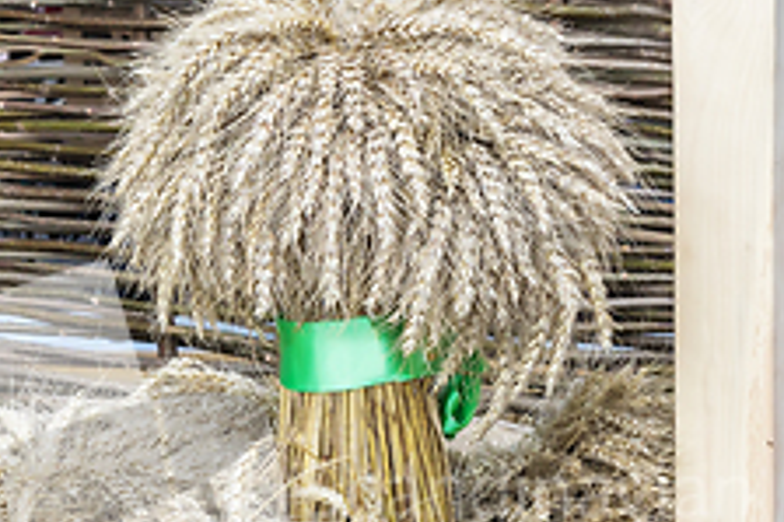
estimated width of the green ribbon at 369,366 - 0.06 m
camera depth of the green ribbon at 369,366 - 2.11 m
